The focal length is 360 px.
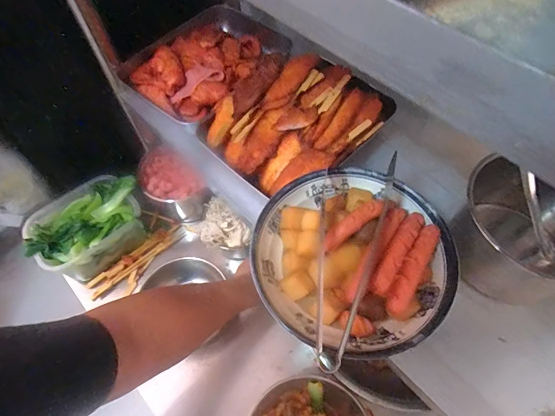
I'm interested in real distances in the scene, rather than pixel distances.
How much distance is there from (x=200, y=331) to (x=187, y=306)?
0.04 metres

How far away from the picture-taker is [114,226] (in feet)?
2.15

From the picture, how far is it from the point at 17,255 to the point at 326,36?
1.79 m

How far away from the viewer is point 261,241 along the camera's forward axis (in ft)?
1.28

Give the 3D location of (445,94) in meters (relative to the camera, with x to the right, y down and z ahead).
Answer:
(0.067, -0.045, 0.141)

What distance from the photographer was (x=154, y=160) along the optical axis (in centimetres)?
74.7

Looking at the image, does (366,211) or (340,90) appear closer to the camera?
(366,211)

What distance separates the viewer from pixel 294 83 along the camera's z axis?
50.0 centimetres

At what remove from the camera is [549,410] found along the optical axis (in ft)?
1.18

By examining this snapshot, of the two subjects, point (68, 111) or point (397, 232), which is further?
point (68, 111)

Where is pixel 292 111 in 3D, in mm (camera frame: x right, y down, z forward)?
(21, -134, 492)

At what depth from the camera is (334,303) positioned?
37.5cm

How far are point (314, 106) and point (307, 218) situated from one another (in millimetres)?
179

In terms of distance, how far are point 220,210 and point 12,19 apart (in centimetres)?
48.7

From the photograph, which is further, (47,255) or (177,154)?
(177,154)

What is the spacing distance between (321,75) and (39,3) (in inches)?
19.38

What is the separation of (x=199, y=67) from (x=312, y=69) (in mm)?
190

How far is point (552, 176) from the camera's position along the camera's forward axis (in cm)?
12.0

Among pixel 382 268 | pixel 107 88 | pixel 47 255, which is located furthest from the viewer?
pixel 107 88

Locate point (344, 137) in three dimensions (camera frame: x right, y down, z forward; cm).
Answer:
(9.0, -9.5, 47.8)

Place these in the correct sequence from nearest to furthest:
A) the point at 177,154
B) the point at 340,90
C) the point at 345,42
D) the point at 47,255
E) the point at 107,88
the point at 345,42 → the point at 340,90 → the point at 47,255 → the point at 177,154 → the point at 107,88

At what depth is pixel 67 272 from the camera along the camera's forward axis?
64.2cm

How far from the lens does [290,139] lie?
1.578 feet
